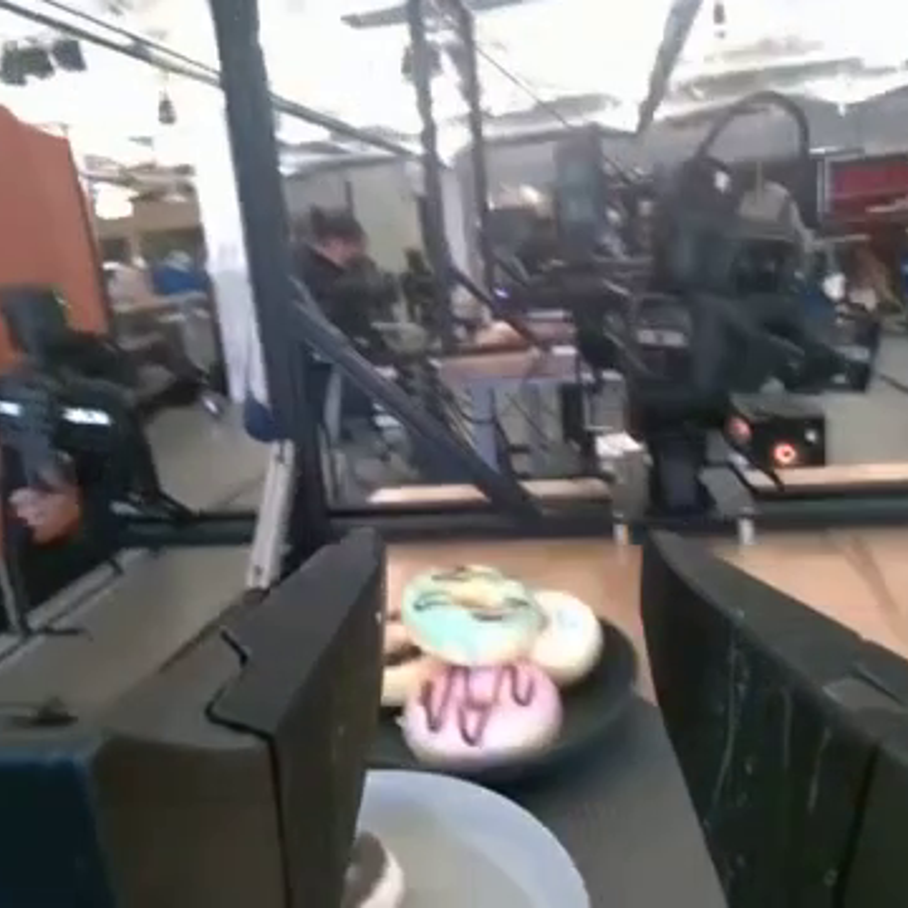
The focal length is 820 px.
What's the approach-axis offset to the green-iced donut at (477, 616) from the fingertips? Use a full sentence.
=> Moving straight along its axis, the tool tip reaches the level of the green-iced donut at (477, 616) after 30.8 cm.
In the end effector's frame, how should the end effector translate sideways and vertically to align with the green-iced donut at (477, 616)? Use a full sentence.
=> To line the gripper up with the green-iced donut at (477, 616) in its own frame, it should move 1.0 cm to the right and 19.7 cm down.
